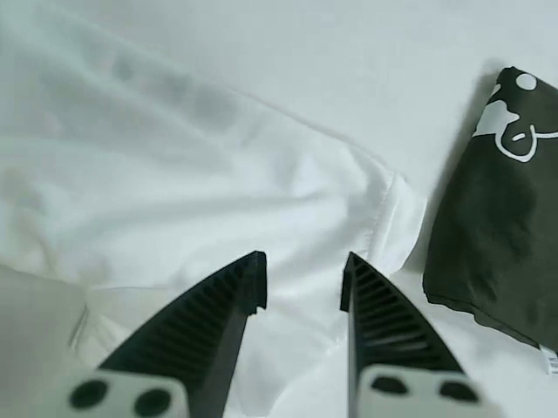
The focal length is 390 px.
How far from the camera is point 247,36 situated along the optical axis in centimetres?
23.2

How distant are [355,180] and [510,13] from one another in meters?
0.142

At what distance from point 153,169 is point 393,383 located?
0.635 feet

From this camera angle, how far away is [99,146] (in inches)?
8.98

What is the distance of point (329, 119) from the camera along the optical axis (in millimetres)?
238

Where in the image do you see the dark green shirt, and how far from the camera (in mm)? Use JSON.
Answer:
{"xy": [497, 235], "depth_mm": 221}

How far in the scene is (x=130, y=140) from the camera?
0.229 metres

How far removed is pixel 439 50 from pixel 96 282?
0.818 ft

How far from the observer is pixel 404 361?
8.3 centimetres

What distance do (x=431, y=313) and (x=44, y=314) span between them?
23.4cm

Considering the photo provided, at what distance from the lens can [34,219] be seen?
0.744 ft

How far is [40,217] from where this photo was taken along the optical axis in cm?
22.7

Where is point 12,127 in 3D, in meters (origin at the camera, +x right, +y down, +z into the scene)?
(-0.156, -0.046, 0.223)

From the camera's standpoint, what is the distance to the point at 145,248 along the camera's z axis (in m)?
0.233

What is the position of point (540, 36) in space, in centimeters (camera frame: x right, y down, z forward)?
(15.9, -10.9, 24.6)
